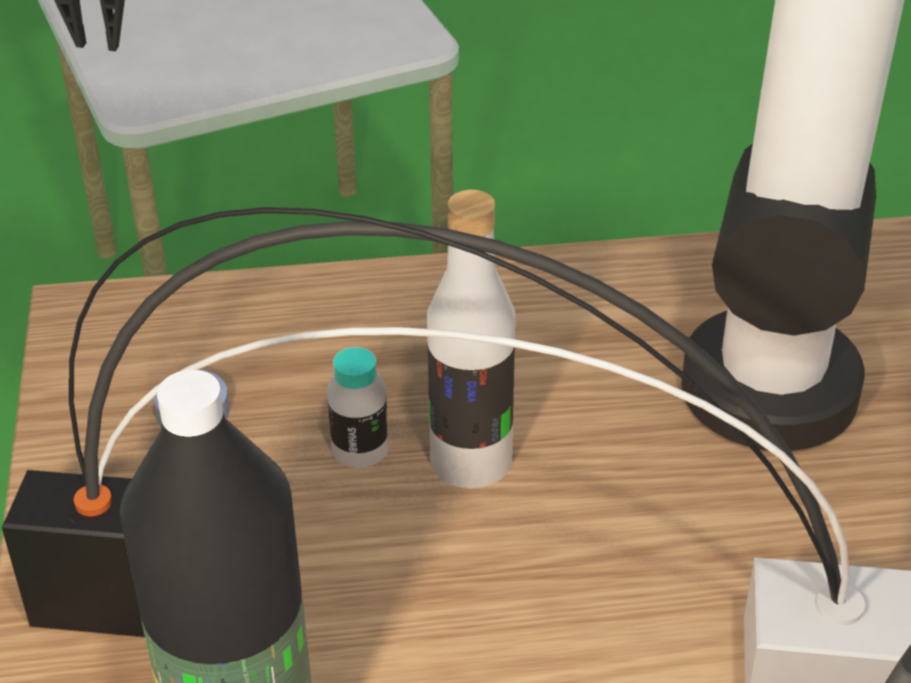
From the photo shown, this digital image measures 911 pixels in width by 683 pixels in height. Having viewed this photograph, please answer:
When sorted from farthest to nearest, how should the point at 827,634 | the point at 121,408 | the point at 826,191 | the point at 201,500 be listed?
the point at 121,408
the point at 826,191
the point at 827,634
the point at 201,500

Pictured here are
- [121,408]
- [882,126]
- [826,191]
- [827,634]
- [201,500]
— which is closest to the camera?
[201,500]

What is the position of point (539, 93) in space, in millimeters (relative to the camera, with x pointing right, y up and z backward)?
(141, 416, -2695)

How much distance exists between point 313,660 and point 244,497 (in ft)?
0.902

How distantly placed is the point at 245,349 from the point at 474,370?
187 millimetres

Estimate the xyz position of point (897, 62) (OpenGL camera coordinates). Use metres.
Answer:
(0.760, 0.480, -2.762)

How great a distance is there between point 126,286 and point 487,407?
381 millimetres

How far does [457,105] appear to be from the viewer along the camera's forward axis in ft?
8.760

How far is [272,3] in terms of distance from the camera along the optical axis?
6.592ft

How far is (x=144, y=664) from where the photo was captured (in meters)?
1.037

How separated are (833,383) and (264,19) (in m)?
1.041

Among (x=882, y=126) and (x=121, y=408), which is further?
(x=882, y=126)

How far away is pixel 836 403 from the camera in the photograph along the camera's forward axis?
116.7 cm

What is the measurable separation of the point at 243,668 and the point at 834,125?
500 millimetres

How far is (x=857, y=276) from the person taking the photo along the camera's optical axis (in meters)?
1.068

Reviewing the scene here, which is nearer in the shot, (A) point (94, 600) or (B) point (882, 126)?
(A) point (94, 600)

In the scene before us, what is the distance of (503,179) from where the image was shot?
2511 mm

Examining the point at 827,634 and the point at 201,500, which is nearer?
the point at 201,500

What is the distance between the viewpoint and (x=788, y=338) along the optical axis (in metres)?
1.139

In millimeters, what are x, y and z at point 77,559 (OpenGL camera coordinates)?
(-237, -137, -1007)

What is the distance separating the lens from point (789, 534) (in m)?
1.118

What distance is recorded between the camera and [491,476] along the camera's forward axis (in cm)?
115.0

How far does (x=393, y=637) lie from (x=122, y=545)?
189mm
